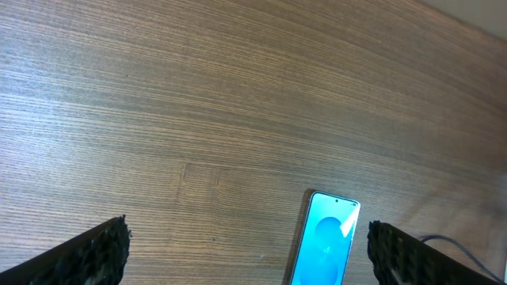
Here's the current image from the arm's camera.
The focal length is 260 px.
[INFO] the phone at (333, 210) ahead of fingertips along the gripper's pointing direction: 17.6 centimeters
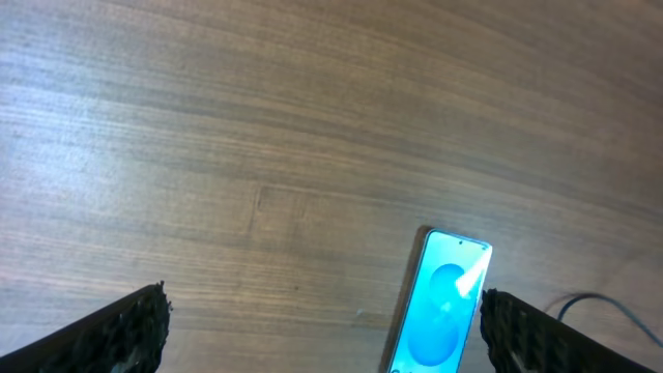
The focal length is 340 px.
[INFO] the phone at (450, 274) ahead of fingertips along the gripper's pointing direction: 16.9 centimeters
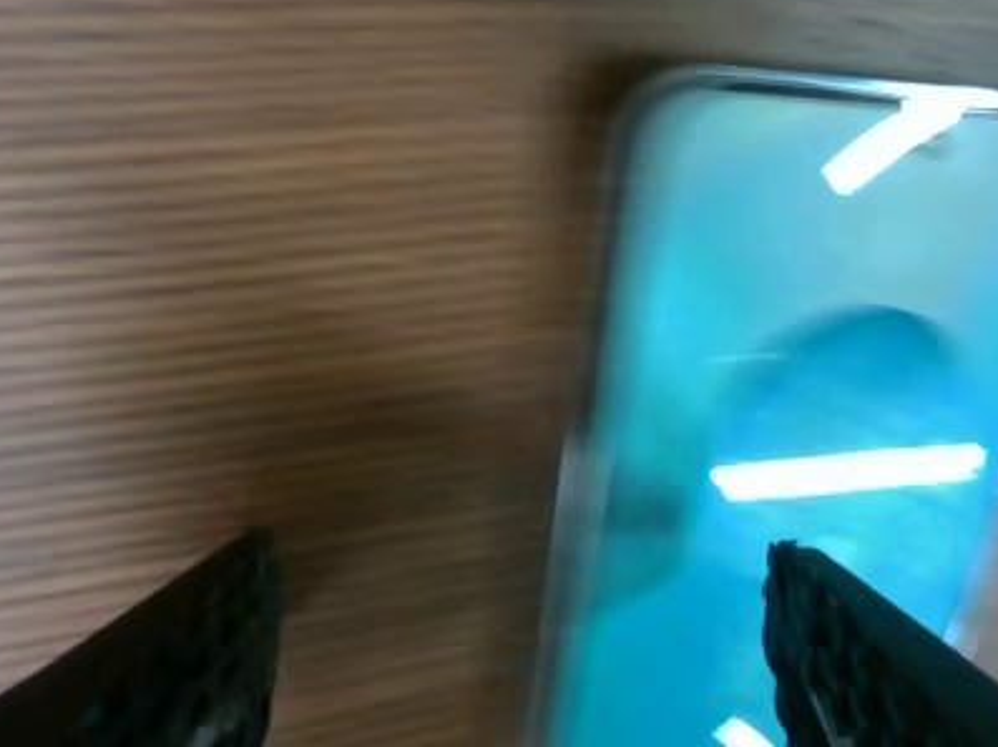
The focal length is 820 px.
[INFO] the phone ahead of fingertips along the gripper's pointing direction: 2.2 centimeters
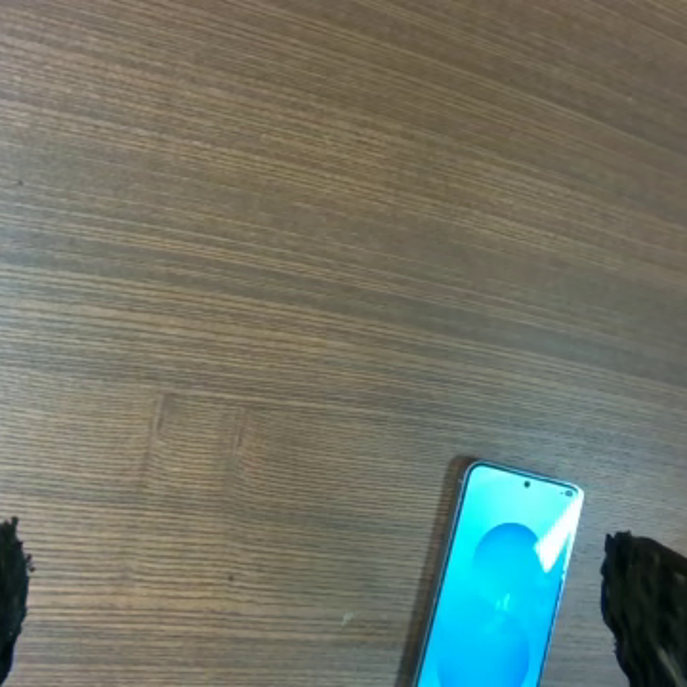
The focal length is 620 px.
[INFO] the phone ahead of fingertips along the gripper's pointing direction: 15.8 centimeters
